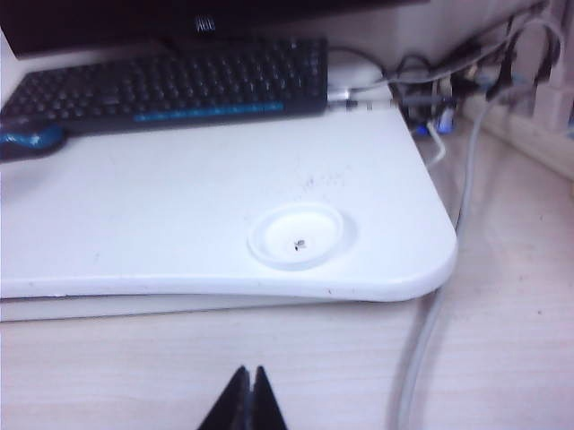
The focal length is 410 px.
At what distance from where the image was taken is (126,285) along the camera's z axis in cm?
28.6

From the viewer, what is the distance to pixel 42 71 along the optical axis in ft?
1.948

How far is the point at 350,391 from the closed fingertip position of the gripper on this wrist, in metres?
0.182

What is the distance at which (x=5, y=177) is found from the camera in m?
0.446

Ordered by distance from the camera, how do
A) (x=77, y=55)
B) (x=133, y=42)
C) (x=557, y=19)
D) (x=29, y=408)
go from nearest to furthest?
(x=29, y=408) < (x=557, y=19) < (x=133, y=42) < (x=77, y=55)

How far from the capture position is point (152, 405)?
0.266m

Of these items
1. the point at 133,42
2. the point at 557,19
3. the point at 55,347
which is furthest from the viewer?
the point at 133,42

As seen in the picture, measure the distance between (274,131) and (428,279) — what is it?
0.855ft

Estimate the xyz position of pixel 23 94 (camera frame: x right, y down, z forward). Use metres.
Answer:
(-0.372, -0.165, 0.566)

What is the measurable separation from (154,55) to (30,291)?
0.382 metres

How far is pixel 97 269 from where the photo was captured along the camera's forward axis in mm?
296

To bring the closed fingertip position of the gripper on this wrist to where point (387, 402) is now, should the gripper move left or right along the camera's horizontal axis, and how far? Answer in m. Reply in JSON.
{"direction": "right", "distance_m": 0.066}

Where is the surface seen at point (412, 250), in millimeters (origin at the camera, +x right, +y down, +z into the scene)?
(79, 24, 268)

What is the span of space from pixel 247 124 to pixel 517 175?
29.7 cm

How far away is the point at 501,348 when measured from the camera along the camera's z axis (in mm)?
267

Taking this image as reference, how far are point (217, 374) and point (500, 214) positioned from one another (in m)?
0.283

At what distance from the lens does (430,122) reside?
19.90 inches

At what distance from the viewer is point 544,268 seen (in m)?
0.318

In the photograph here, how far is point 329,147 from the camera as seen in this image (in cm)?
40.4

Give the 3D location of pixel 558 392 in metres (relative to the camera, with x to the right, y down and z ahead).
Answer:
(0.156, 0.105, 0.239)

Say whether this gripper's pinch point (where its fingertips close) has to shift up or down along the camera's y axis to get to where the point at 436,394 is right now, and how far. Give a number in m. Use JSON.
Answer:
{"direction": "down", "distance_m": 0.072}

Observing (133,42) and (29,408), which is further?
(133,42)

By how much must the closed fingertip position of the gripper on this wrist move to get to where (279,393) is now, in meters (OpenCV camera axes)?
(0.001, 0.078, 0.165)

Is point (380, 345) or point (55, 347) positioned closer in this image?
point (380, 345)

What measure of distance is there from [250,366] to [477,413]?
0.466 feet

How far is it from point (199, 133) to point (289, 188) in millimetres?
175

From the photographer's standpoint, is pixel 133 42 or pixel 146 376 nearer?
pixel 146 376
